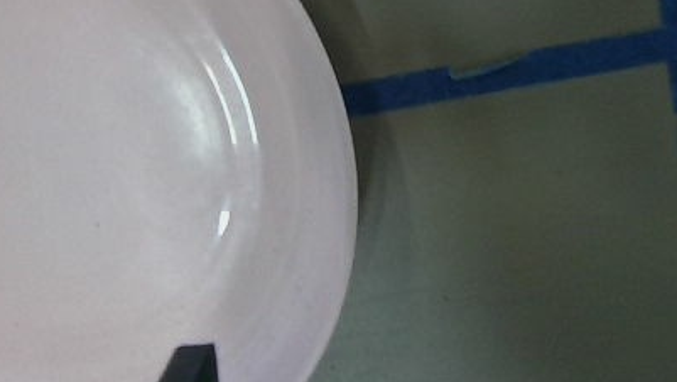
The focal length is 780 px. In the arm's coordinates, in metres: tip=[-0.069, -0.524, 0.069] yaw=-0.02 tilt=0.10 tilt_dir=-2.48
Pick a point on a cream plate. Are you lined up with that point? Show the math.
Cream plate: pixel (100, 152)
Going straight down, the gripper lands at: (449, 231)
Offset right in the image ≈ -0.102 m
Offset up in the image ≈ 0.026 m
Image right, in the arm's axes = (cos(yaw), sin(yaw)) = (cos(-0.02), sin(-0.02)) = (1.000, -0.020)
Image up, in the arm's axes = (-sin(yaw), cos(yaw)) = (0.020, 1.000)
Move = offset right * image right + offset up * image up = -0.102 * (1.000, -0.020) + 0.026 * (0.020, 1.000) = (-0.101, 0.028) m
Target = tip + move = (-0.069, -0.524) + (-0.101, 0.028) = (-0.170, -0.496) m
Length of the move = sqrt((-0.101)^2 + 0.028^2) = 0.105 m
Lined up (within 0.02 m)? 0.105 >= 0.02, so no
